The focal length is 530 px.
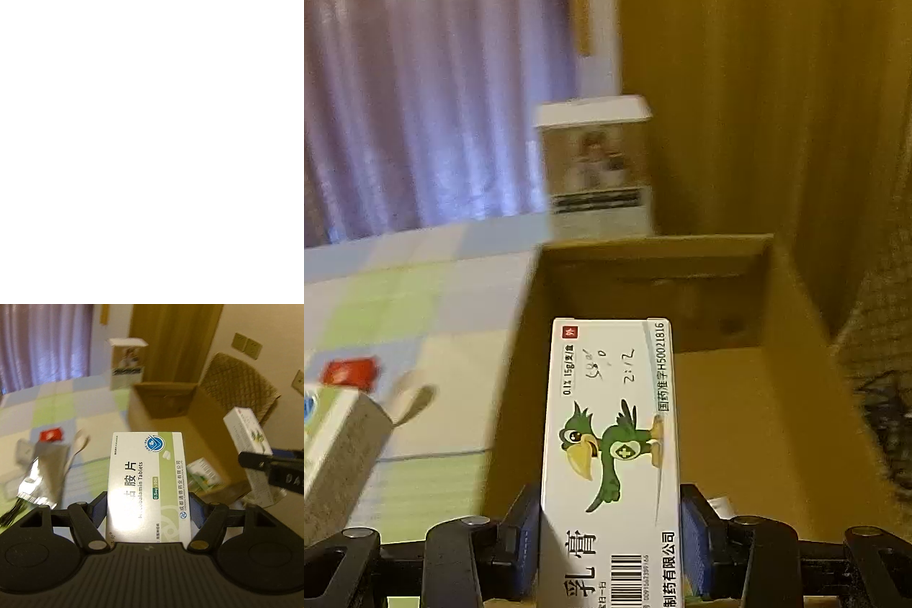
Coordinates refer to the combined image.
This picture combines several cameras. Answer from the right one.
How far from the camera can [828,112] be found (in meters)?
0.79

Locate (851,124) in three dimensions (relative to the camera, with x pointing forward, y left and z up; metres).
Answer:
(0.810, -0.402, 0.310)

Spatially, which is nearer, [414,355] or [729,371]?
[729,371]

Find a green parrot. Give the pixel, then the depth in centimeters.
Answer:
(612, 446), 13.7 centimeters

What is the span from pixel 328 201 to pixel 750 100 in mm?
1353

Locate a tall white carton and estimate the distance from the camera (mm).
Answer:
(598, 158), 636 mm

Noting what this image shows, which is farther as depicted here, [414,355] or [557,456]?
[414,355]

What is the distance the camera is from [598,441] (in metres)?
0.14

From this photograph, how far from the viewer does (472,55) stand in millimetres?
1429

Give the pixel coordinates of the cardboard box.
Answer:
(649, 295)

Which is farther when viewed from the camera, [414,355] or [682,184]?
[682,184]

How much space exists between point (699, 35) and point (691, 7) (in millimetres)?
44

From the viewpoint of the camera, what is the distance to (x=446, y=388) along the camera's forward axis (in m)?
0.52

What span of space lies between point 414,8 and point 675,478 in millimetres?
1604

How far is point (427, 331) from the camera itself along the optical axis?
0.60 meters

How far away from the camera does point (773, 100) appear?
775mm

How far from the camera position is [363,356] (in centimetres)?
57.3

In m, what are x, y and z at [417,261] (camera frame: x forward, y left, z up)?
(0.735, 0.267, 0.065)

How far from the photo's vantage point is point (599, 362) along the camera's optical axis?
0.15 metres

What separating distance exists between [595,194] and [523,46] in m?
1.00
